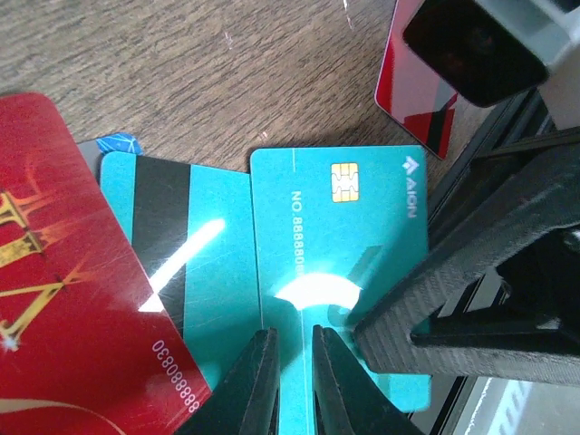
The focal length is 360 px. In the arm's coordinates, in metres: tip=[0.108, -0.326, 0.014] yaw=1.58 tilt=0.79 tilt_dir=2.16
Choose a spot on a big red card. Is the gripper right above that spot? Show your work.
Big red card: pixel (63, 272)
Spot straight below the gripper: (287, 346)
Error right in the image ≈ -0.052 m
Error up in the image ≈ 0.026 m
Image right, in the arm's axes = (cos(yaw), sin(yaw)) = (cos(1.58), sin(1.58)) = (-0.009, 1.000)
Image up, in the arm's axes = (-sin(yaw), cos(yaw)) = (-1.000, -0.009)
Move = error right × image right + error up × image up = -0.052 × (-0.009, 1.000) + 0.026 × (-1.000, -0.009) = (-0.026, -0.052) m
New position = tip + move = (0.108, -0.326) + (-0.026, -0.052) = (0.082, -0.378) m
Length of the move = √((-0.026)² + (-0.052)²) = 0.058 m
Lined up (within 0.02 m)? 0.058 ≥ 0.02, so no
